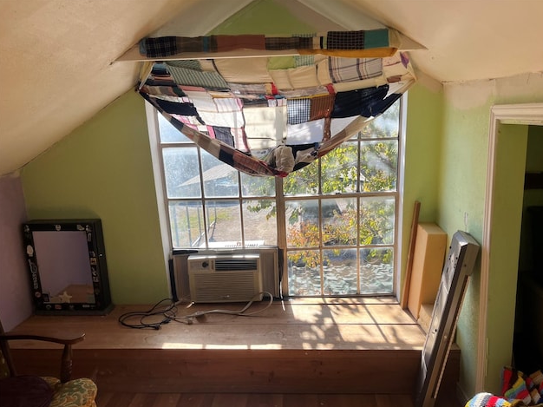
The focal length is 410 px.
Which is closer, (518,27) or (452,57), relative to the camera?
(518,27)

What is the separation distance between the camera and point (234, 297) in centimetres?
302

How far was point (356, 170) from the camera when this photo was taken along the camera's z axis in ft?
9.59

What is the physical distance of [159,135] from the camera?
2.94 m

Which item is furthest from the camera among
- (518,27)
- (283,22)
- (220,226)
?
(220,226)

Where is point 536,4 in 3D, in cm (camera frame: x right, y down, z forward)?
(73, -55, 113)

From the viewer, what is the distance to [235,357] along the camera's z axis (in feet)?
8.32

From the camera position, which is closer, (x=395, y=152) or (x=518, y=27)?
(x=518, y=27)

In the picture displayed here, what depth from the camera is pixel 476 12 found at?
136cm

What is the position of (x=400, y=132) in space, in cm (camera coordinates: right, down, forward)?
(89, -49, 284)

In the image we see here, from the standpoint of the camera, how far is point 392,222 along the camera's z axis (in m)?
3.00

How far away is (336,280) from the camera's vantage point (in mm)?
3126

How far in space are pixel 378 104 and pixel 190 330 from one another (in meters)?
1.88

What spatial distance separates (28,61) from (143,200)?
1.45 m

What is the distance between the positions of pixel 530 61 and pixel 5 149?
2.66 metres

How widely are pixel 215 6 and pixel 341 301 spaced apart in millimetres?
2171

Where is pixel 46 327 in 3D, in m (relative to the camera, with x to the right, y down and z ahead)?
(-1.56, 0.86, 2.85)

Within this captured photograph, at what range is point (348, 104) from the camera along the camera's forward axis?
8.11 ft

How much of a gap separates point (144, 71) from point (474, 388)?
2.55m

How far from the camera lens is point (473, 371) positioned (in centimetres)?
225

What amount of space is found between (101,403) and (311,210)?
1.87 metres

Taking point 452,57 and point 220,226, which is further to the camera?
point 220,226

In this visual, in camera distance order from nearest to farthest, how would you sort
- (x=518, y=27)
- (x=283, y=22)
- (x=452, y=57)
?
(x=518, y=27) < (x=452, y=57) < (x=283, y=22)
